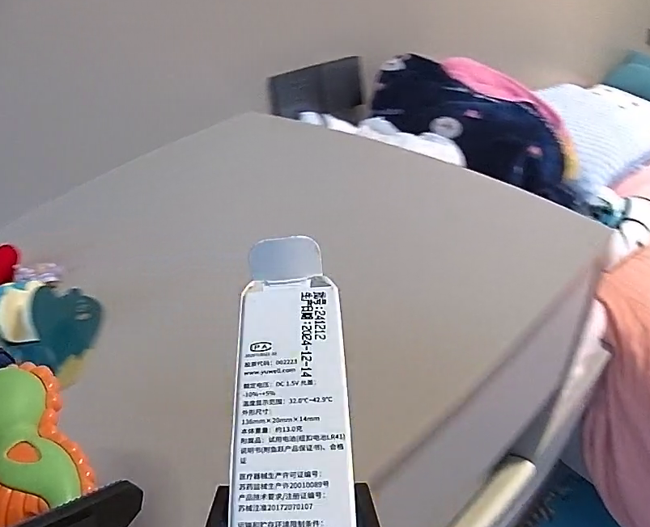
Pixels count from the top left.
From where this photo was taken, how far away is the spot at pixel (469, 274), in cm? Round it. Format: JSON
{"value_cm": 32}

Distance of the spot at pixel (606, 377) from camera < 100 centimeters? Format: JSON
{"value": true}

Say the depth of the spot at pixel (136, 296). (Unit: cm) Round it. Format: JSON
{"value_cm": 33}

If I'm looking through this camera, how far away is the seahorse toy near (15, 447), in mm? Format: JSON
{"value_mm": 124}

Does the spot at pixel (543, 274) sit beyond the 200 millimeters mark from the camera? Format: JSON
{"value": true}

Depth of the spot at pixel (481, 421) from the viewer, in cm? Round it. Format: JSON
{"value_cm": 29}

